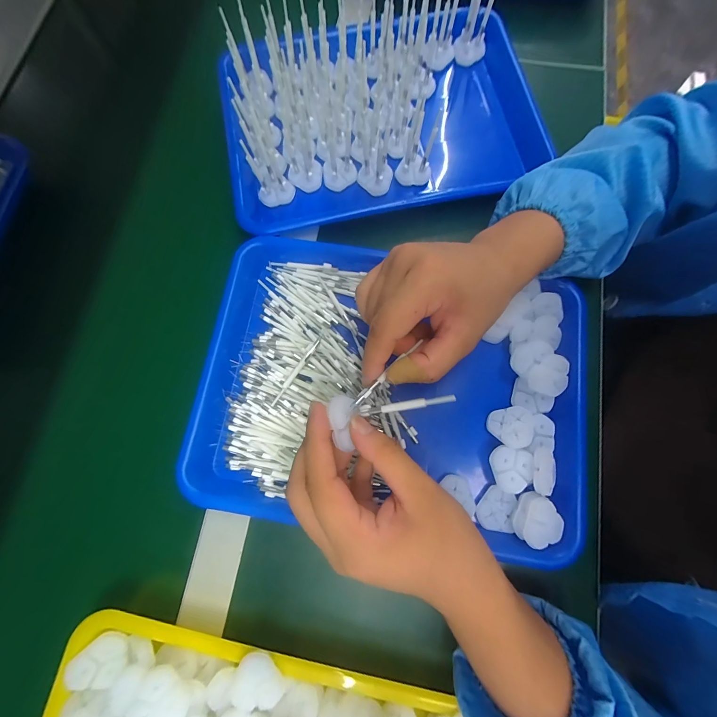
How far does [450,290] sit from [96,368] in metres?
1.313

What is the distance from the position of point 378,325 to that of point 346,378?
0.103m

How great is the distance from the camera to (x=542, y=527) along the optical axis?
9.70 inches

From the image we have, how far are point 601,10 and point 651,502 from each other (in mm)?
597

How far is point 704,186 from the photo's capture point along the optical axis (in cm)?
24.1

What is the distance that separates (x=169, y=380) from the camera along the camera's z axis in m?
1.201

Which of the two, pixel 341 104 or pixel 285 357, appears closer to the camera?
pixel 285 357

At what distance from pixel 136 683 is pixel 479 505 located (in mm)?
281

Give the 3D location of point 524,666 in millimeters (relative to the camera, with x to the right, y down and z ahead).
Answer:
(96, 179, 184)

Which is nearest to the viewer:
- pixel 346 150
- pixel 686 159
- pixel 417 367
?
pixel 417 367

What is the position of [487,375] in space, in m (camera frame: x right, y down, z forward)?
(0.126, 0.017, 0.310)

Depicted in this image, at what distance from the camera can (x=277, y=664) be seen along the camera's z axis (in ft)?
0.751

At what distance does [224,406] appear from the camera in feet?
0.951

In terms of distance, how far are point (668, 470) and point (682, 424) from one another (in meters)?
0.039

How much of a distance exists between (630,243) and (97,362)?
4.570 ft

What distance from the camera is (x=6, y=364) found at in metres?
0.963

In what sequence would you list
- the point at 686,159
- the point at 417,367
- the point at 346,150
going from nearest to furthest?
the point at 417,367
the point at 686,159
the point at 346,150

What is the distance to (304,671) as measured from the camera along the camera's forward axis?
0.230m

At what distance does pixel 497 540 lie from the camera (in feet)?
0.838

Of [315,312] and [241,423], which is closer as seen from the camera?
[241,423]

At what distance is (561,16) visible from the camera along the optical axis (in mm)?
414

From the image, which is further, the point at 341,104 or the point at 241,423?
the point at 341,104

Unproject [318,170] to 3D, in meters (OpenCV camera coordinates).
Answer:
(-0.043, -0.205, 0.346)
